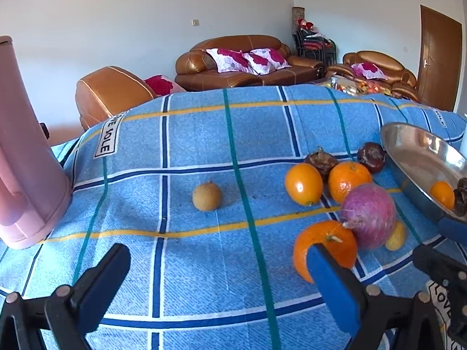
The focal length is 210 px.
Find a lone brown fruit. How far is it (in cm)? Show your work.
Position in the image: (207, 196)
Edges: (192, 196), (222, 196)
Size in the image = 222 - 192 = 30 px
Actual size ≈ 2.8 cm
Distance = focal length × actual size / size in the image = 210 × 2.8 / 30 = 19.6 cm
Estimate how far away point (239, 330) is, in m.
0.114
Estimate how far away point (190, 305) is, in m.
0.128
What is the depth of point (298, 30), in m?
2.929
